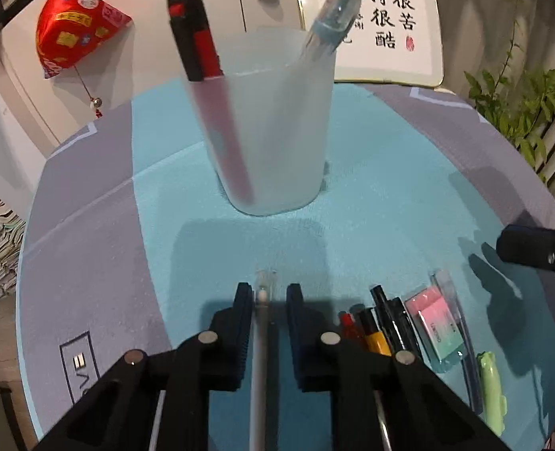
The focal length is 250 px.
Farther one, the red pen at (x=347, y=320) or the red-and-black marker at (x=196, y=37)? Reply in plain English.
That would be the red pen.
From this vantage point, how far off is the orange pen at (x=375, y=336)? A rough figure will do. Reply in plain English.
The orange pen at (x=375, y=336) sits about 10 centimetres away.
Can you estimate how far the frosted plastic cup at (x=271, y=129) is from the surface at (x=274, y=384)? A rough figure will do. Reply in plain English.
I get 12 centimetres.
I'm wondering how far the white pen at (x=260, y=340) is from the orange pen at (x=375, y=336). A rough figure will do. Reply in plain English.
About 6 centimetres apart.
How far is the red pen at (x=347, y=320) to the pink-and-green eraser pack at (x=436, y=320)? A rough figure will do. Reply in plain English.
5 centimetres or so.
